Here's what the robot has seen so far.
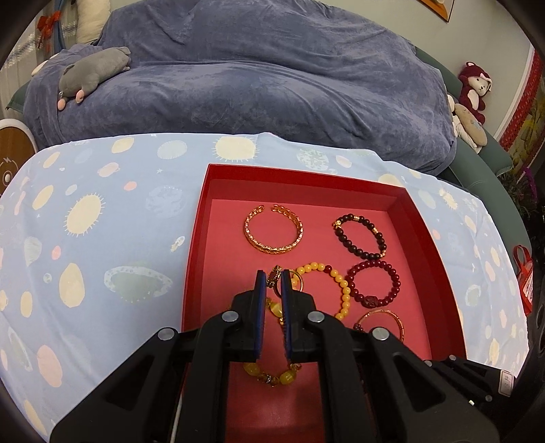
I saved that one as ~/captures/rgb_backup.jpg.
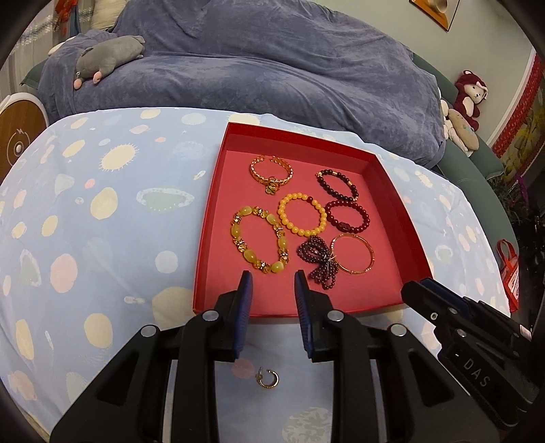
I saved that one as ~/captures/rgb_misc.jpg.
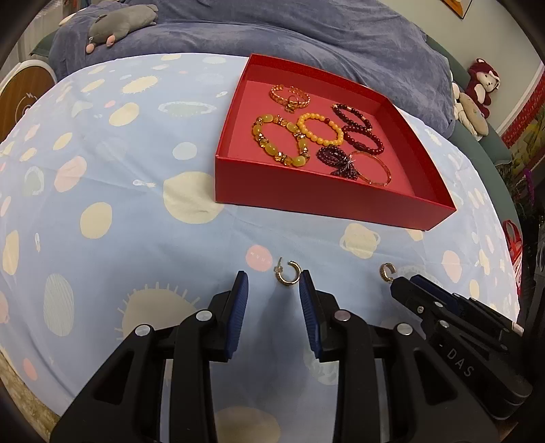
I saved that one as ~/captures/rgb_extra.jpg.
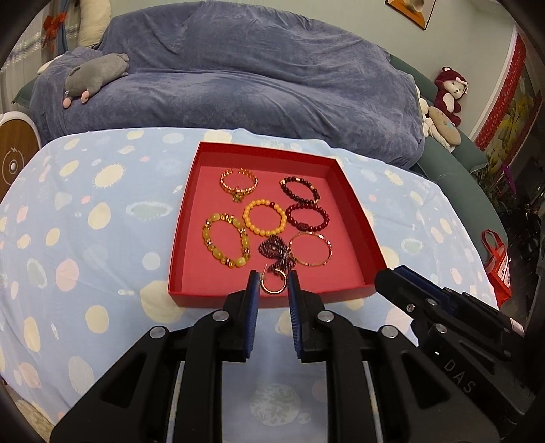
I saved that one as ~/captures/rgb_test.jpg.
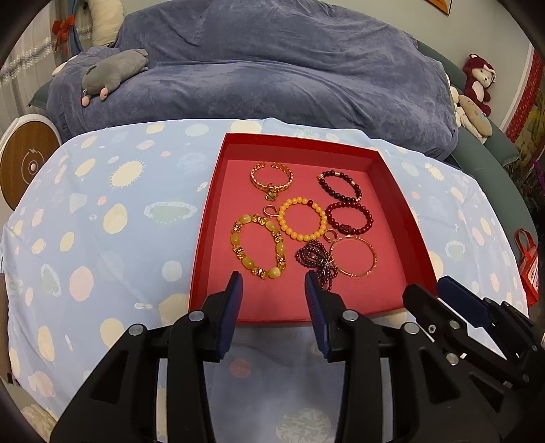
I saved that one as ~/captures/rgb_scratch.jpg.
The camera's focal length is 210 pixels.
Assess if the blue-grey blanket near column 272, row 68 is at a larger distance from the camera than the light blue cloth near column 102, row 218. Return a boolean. true
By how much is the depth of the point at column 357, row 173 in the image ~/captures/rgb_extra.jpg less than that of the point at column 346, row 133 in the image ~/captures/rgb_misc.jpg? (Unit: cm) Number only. 20.6
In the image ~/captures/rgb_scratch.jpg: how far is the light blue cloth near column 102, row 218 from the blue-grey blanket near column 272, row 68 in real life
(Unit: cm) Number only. 91.5
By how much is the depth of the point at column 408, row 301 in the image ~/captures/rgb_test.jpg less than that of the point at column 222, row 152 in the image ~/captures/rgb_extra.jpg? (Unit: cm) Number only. 4.1
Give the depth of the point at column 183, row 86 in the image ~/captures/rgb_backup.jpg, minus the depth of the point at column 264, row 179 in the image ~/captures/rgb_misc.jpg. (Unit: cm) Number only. 30.8
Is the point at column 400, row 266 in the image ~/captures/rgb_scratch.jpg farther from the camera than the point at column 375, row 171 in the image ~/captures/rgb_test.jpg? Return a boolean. false
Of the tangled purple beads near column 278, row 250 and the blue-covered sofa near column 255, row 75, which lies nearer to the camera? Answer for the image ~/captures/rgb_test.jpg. tangled purple beads
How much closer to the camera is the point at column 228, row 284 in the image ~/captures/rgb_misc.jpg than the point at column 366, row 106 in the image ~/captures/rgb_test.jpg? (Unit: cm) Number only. 80.4
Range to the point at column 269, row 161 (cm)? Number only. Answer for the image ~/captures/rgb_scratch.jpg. 31.1
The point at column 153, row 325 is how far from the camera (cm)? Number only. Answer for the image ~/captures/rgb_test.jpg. 17.0
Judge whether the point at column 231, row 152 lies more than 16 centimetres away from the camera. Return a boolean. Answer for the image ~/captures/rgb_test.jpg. true
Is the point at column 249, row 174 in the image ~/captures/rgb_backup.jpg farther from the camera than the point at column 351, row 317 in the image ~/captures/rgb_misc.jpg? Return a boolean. true
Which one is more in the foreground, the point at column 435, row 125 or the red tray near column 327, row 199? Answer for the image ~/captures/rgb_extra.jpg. red tray near column 327, row 199
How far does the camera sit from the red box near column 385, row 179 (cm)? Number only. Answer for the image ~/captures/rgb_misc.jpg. 28.1
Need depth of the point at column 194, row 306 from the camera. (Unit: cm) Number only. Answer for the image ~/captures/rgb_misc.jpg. 12.0
